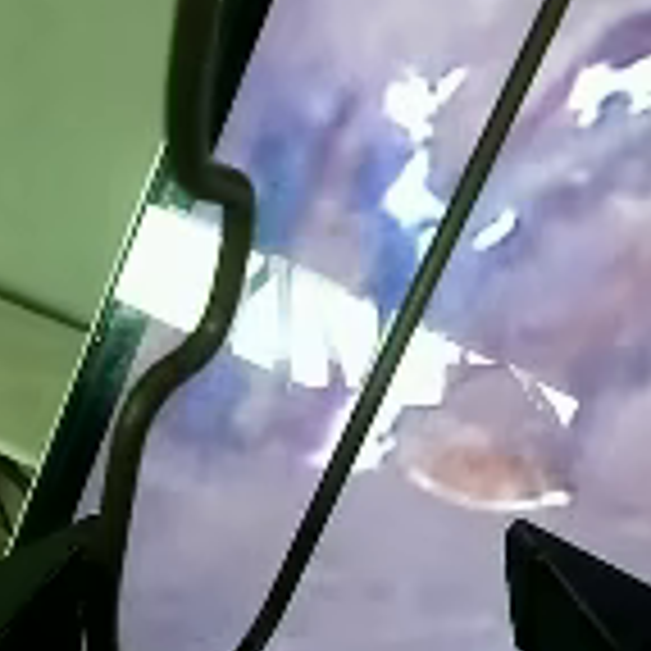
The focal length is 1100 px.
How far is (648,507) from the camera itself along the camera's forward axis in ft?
0.780

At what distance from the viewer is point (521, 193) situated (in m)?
0.230

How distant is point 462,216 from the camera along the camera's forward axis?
0.759ft

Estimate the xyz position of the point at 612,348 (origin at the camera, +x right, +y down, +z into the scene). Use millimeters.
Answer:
(61, 5, 233)

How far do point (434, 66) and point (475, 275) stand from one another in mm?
44

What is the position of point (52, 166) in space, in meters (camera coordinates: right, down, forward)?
(-0.179, -0.104, 0.713)

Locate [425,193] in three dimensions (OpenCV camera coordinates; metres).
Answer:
(0.021, -0.028, 0.231)

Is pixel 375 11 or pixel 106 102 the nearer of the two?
pixel 375 11

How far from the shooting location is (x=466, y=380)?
0.774ft

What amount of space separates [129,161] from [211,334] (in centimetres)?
49.6

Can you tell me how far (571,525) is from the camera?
0.784ft

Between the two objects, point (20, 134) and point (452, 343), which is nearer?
point (452, 343)

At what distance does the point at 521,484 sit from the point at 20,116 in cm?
55.2

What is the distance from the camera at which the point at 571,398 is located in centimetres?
23.5

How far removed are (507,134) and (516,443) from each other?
0.066 m

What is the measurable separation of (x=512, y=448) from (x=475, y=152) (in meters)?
0.064

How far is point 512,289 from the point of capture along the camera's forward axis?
233mm

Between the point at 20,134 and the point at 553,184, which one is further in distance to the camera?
the point at 20,134

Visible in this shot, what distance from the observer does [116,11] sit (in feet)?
2.245

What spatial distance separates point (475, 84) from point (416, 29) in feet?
0.054

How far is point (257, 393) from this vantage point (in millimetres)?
239
